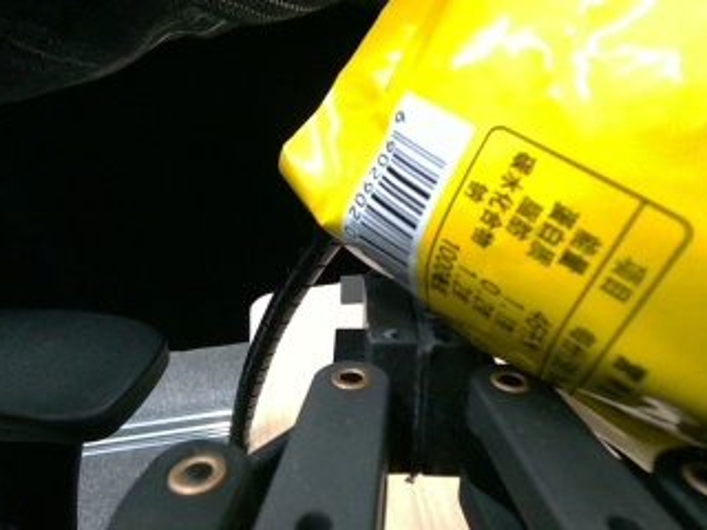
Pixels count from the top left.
When you look at this photo, can you tell me which of the two, the barcode at (407,199) or the black chair armrest at (7,369), is positioned farther away from the camera that took it?
[a] the barcode
[b] the black chair armrest
[b] the black chair armrest
Tell me the distance from the viewpoint to the spot at pixel (359,235).
[a] 0.082 m
[b] 0.116 m
[a] 0.082 m
The spot at pixel (202,312) — depth?
[a] 0.153 m
[b] 0.540 m
[c] 0.288 m
[d] 1.013 m
[d] 1.013 m
What's the camera's distance to the spot at pixel (705,467)?
[a] 0.318 m
[b] 0.109 m
[c] 0.186 m
[d] 0.064 m
[d] 0.064 m
Determine whether the spot at pixel (513,451) is positioned at a distance of less than 0.1 m from the camera.
[a] No
[b] Yes
[b] Yes
